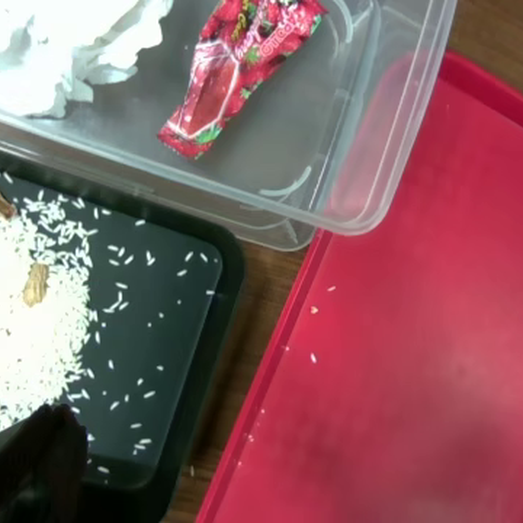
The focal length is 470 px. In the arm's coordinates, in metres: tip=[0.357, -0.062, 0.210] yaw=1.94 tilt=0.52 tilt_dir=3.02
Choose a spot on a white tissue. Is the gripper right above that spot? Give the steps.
White tissue: at (13, 55)
Where the gripper would land: (221, 313)
Gap right in the picture ~ -0.114 m
Gap up in the picture ~ 0.143 m
Picture right, in the arm's axes = (cos(yaw), sin(yaw)) = (cos(1.94), sin(1.94)) = (-0.361, 0.933)
Picture up, in the arm's axes = (-sin(yaw), cos(yaw)) = (-0.933, -0.361)
Move = gap right * picture right + gap up * picture up = -0.114 * (-0.361, 0.933) + 0.143 * (-0.933, -0.361) = (-0.092, -0.158) m
Target = tip + move = (0.357, -0.062) + (-0.092, -0.158) = (0.265, -0.220) m
Distance to move = sqrt((-0.092)**2 + (-0.158)**2) = 0.183 m
Lined up (within 0.02 m)? 0.183 >= 0.02, so no
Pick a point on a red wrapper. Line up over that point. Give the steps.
Red wrapper: at (256, 31)
Where the gripper would land: (221, 313)
Gap right in the picture ~ 0.018 m
Gap up in the picture ~ 0.176 m
Picture right, in the arm's axes = (cos(yaw), sin(yaw)) = (cos(1.94), sin(1.94)) = (-0.361, 0.933)
Picture up, in the arm's axes = (-sin(yaw), cos(yaw)) = (-0.933, -0.361)
Move = gap right * picture right + gap up * picture up = 0.018 * (-0.361, 0.933) + 0.176 * (-0.933, -0.361) = (-0.171, -0.047) m
Target = tip + move = (0.357, -0.062) + (-0.171, -0.047) = (0.186, -0.109) m
Distance to move = sqrt((-0.171)**2 + (-0.047)**2) = 0.177 m
Lined up before moving (within 0.02 m)? 0.177 >= 0.02, so no
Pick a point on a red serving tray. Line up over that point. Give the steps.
Red serving tray: at (469, 317)
Where the gripper would land: (221, 313)
Gap right in the picture ~ 0.185 m
Gap up in the picture ~ -0.006 m
Picture right, in the arm's axes = (cos(yaw), sin(yaw)) = (cos(1.94), sin(1.94)) = (-0.361, 0.933)
Picture up, in the arm's axes = (-sin(yaw), cos(yaw)) = (-0.933, -0.361)
Move = gap right * picture right + gap up * picture up = 0.185 * (-0.361, 0.933) + (-0.006) * (-0.933, -0.361) = (-0.061, 0.175) m
Target = tip + move = (0.357, -0.062) + (-0.061, 0.175) = (0.296, 0.113) m
Distance to move = sqrt((-0.061)**2 + 0.175**2) = 0.185 m
Lined up before moving (within 0.02 m)? 0.185 >= 0.02, so no
